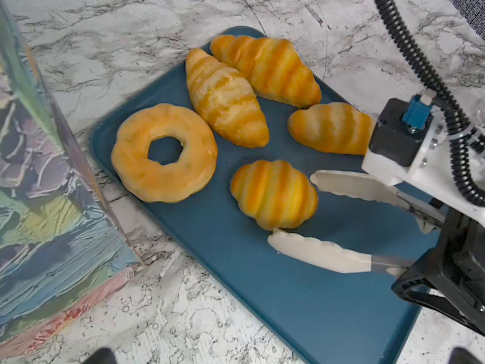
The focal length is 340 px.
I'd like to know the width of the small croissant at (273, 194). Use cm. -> around 6.9 centimetres
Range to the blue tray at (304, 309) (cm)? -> around 33.9 centimetres
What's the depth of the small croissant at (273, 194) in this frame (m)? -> around 0.339 metres
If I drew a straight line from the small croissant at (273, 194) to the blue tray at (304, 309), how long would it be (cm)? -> around 11.1 centimetres
